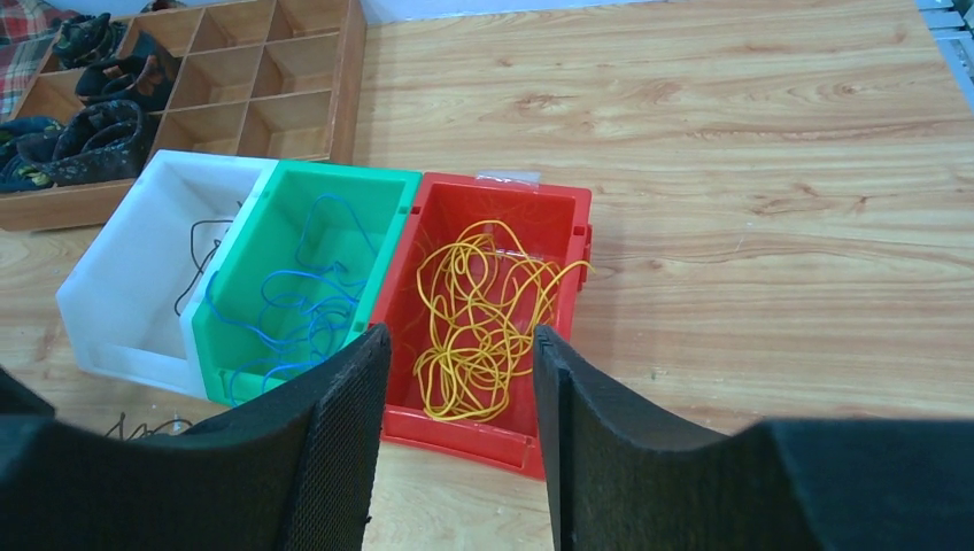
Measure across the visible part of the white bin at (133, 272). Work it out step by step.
True size ≈ 18.4 cm
Opposite edges: (121, 378), (189, 152)
Apparent size = sqrt((189 - 121)^2 + (378 - 152)^2) = 236 px
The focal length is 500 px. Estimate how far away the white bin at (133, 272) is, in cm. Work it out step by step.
Depth = focal length * true size / apparent size = 500 * 18.4 / 236 = 39.0 cm
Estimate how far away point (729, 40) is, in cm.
48.8
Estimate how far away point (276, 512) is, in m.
0.072
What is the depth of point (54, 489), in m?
0.039
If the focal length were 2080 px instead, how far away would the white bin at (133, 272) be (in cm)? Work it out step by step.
Depth = focal length * true size / apparent size = 2080 * 18.4 / 236 = 162.2 cm
